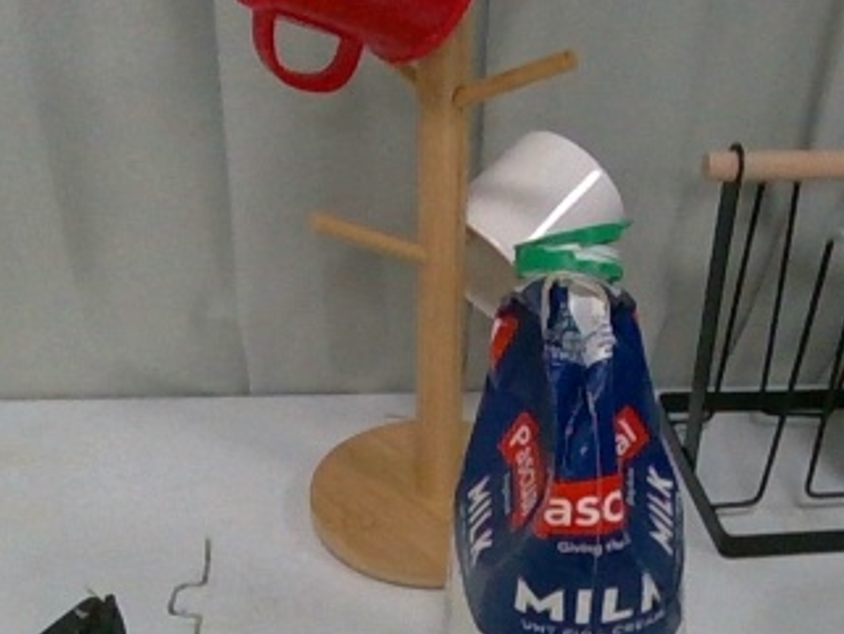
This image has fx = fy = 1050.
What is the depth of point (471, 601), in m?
0.305
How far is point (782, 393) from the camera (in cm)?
60.4
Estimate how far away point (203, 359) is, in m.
0.599
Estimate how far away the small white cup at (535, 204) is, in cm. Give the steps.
True size ≈ 7.4 cm
Edge pixels: (466, 255), (596, 161)
Size in pixels = √((596 − 466)² + (255 − 161)²) = 160 px
Distance = focal length × true size / size in pixels = 1050 × 7.4 / 160 = 48.6 cm
